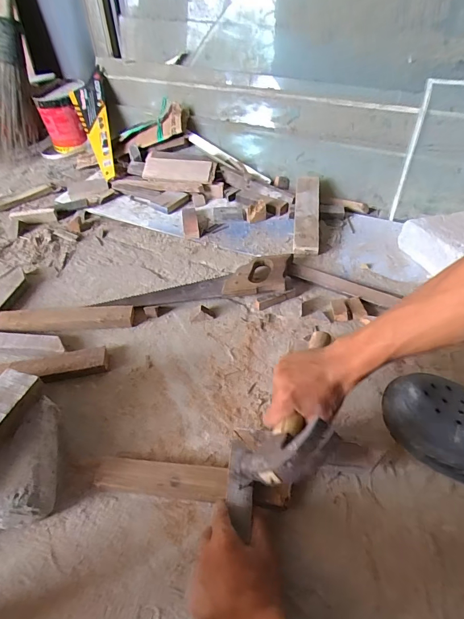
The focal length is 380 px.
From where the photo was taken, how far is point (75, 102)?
1.03 metres

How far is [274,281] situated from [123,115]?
0.73 m

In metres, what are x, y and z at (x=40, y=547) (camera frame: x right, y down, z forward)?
(-0.224, 0.278, 0.445)

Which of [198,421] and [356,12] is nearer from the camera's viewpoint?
[198,421]

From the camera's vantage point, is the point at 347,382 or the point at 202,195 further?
the point at 202,195

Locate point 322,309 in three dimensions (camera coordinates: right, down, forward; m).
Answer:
(0.164, -0.001, 0.689)

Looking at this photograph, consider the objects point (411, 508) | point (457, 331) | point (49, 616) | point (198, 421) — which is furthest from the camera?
point (198, 421)

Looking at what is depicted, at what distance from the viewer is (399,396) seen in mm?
475

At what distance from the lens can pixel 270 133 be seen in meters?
0.93

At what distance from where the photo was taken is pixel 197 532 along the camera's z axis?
45.3 centimetres

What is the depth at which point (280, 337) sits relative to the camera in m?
0.64

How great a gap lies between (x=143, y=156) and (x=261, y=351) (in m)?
0.65

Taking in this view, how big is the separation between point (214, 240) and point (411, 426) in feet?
1.73

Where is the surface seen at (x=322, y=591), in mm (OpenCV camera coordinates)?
(97, 301, 406)

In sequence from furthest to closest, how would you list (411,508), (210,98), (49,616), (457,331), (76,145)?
(76,145) > (210,98) > (411,508) > (49,616) > (457,331)

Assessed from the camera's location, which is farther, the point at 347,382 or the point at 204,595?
the point at 347,382

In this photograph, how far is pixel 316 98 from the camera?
2.921 ft

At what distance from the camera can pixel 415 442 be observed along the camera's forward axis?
0.46 m

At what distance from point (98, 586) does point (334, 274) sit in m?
0.59

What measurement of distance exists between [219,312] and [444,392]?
36.9 centimetres

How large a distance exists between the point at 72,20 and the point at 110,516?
123.3 centimetres

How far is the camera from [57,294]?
0.74m

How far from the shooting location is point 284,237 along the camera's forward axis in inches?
32.21
